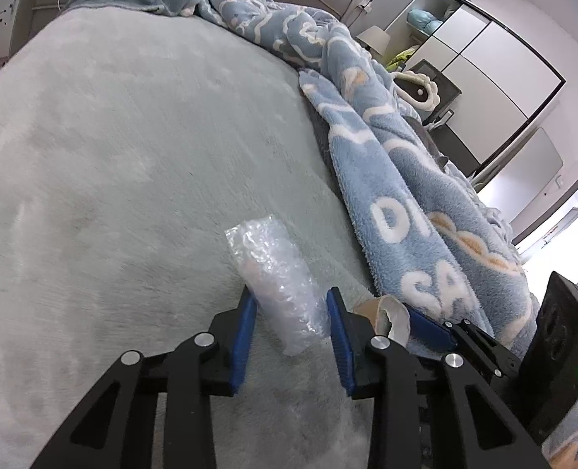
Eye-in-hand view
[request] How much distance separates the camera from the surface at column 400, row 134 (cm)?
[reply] approximately 30.7 centimetres
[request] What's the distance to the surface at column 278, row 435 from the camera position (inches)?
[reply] approximately 3.8 inches
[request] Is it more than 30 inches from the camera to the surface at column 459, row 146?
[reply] yes
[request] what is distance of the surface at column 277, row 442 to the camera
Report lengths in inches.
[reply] approximately 3.6 inches
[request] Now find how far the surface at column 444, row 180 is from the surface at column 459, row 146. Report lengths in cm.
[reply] approximately 174.1 centimetres
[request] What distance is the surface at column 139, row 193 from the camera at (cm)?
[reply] approximately 13.4 centimetres
